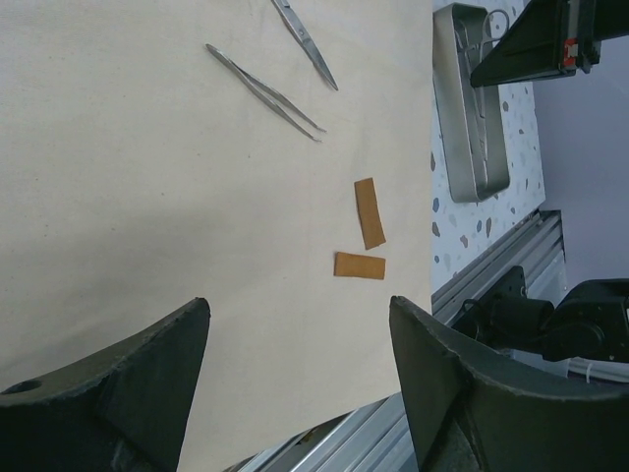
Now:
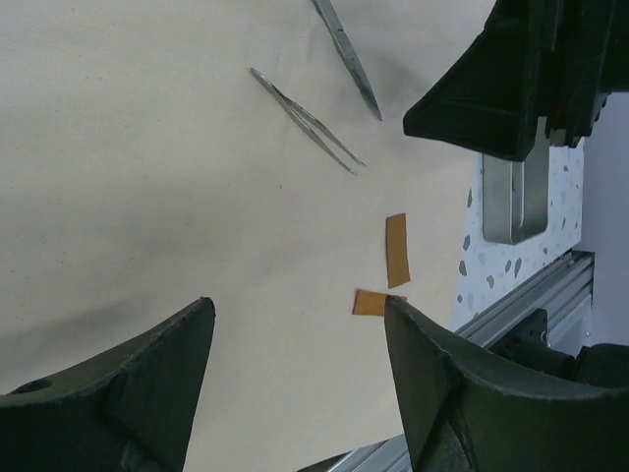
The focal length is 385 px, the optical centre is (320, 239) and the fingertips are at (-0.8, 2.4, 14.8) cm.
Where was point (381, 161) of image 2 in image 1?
[342, 128]
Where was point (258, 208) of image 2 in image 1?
[230, 179]
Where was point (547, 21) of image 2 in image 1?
out of view
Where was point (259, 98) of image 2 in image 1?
[219, 74]
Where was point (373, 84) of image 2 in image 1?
[325, 56]
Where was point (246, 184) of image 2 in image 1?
[215, 156]
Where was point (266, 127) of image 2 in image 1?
[228, 102]
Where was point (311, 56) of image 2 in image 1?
[261, 31]
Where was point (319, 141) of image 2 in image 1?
[280, 112]
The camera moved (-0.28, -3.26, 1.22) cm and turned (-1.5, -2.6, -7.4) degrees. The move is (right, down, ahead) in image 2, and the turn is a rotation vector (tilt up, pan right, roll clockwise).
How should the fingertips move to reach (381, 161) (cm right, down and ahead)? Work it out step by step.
Match in image 1: (342, 128)
Lens distortion: small
With the camera's turn undone = (342, 128) rotated by (1.5, 2.6, 7.4) degrees = (375, 121)
Disparity in y = 121 - 161 = -40 px
Pixels from centre = 121 - 239 = -118 px
Depth = (focal length * move down - pixels from centre * move ahead) / disparity = (385 * (-3.26) - (-118) * 1.22) / (-40) = (-1255.1 - (-143.96)) / (-40) = -1111.14 / (-40) = 27.8 cm
Right of the camera = (x - centre x) * depth / focal length = (381 - 320) * 27.8 / 385 = 4.4 cm
Down from the camera = (y - centre y) * depth / focal length = (161 - 239) * 27.8 / 385 = -5.6 cm
Offset = (right, down, depth) - fingertips = (4.4, -5.6, 27.8) - (-0.8, 2.4, 14.8) = (5.2, -8.0, 13.0) cm
Would closing now pinch that exact spot? no
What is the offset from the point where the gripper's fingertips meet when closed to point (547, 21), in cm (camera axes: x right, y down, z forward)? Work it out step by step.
Match in image 1: out of view, so can't triangulate
Depth ≈ 15.9 cm
Right of the camera ≈ 9.5 cm
Down from the camera ≈ -9.2 cm
Offset = (right, down, depth) - fingertips = (9.5, -9.2, 15.9) - (-0.8, 2.4, 14.8) = (10.3, -11.6, 1.1) cm
Would closing now pinch that exact spot? no
